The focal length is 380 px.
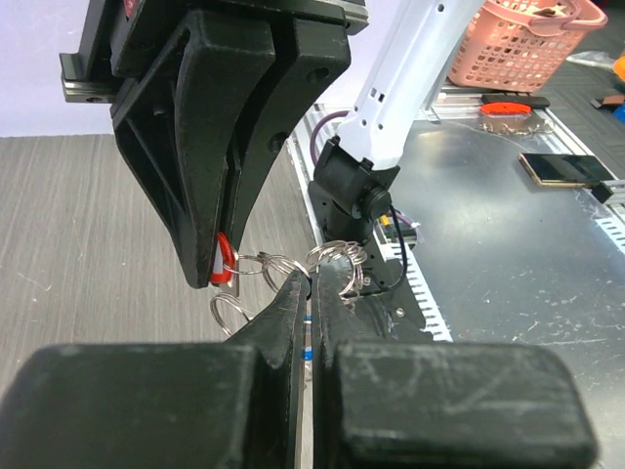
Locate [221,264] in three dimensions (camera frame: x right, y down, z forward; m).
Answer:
(-0.039, 0.012, 0.163)

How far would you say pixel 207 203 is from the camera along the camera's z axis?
145 mm

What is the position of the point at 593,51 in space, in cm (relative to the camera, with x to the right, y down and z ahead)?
(243.6, -160.6, 328.9)

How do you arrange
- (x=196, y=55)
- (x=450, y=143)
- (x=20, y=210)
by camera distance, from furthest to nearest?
(x=450, y=143), (x=20, y=210), (x=196, y=55)

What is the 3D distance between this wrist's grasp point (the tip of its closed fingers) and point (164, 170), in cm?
7.2

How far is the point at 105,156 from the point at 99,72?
1.624 feet

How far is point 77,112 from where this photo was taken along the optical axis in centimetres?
62.0

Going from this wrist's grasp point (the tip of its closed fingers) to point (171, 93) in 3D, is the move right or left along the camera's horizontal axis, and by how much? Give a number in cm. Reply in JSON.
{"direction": "left", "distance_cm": 4.6}

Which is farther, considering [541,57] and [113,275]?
[541,57]

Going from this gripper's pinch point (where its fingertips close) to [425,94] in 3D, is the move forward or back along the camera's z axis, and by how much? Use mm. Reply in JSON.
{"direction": "forward", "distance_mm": 215}

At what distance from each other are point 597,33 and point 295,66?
186.15 inches

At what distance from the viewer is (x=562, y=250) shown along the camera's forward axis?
22.30 inches

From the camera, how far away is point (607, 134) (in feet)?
8.041

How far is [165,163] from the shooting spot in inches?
6.06

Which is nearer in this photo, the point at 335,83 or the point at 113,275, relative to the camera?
the point at 113,275

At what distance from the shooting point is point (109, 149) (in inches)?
23.06

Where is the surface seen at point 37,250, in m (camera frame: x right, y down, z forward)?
(-0.335, 0.017, 0.461)

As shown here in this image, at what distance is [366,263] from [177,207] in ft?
1.170

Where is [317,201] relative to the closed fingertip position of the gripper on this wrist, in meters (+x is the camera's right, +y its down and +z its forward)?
(0.010, -0.067, 0.404)

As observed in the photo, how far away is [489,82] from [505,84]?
40 millimetres

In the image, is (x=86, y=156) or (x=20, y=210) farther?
(x=86, y=156)

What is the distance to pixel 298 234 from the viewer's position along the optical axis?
528mm

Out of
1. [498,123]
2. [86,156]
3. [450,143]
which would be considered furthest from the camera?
[498,123]

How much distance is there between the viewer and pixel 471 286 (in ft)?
1.654

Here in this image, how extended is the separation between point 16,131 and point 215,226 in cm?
62.0

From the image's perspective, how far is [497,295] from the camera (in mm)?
500

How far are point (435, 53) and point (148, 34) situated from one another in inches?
11.65
